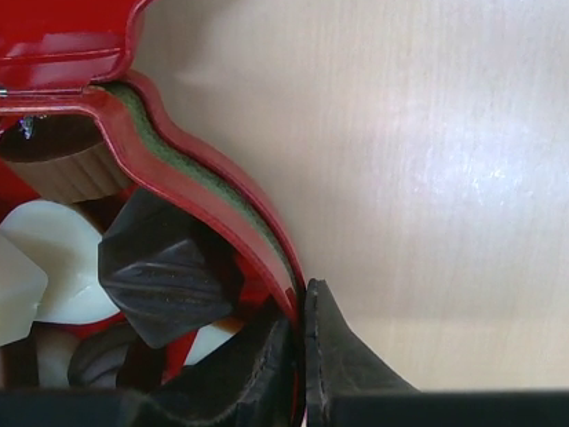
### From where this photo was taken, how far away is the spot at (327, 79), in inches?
around 5.5 in

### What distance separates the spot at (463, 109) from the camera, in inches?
around 5.5 in

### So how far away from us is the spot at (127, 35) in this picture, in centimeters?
around 10.9 cm

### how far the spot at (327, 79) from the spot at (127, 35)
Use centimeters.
around 5.2 cm

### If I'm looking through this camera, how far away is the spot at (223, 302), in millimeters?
around 120 mm

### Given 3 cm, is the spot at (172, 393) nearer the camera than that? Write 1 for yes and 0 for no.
0

